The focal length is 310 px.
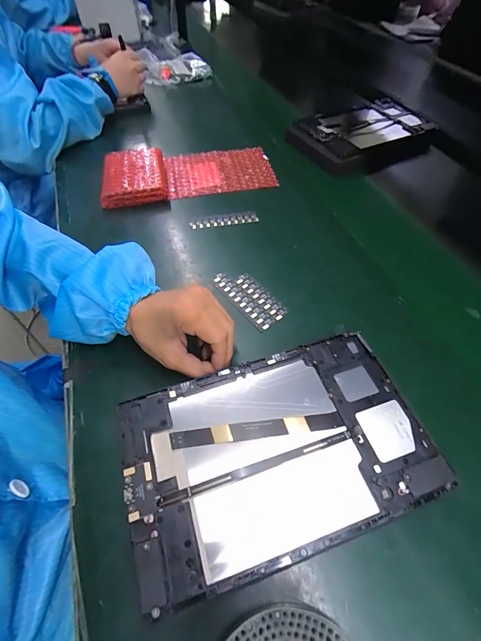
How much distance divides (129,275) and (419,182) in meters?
0.643

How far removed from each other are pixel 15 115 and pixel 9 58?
103mm

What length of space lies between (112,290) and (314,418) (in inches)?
8.52

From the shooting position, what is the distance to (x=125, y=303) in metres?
0.291

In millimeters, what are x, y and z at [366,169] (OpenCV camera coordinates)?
(223, -268, 555)

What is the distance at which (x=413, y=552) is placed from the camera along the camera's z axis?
232 mm

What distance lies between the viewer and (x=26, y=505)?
0.941 ft

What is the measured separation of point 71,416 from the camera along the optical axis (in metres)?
0.296

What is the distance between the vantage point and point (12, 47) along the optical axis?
532 millimetres

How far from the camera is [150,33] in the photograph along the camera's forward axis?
96.9 cm

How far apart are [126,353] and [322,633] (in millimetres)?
279

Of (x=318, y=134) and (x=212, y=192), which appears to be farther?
(x=318, y=134)

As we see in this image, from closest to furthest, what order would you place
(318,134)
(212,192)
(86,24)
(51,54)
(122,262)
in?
(122,262) < (212,192) < (318,134) < (51,54) < (86,24)

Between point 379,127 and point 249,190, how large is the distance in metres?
0.317

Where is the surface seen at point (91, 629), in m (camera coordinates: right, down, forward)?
(-0.103, 0.213, 0.215)

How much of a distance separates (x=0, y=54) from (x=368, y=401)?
0.725 meters

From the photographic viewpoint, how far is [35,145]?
52.1cm

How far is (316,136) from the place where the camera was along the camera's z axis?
0.567 m

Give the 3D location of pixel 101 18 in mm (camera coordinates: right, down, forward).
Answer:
(-380, -830, 859)

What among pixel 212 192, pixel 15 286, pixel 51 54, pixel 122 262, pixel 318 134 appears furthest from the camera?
pixel 51 54

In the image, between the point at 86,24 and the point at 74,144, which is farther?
the point at 86,24

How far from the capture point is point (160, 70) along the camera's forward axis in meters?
0.716

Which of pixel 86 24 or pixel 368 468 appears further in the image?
pixel 86 24
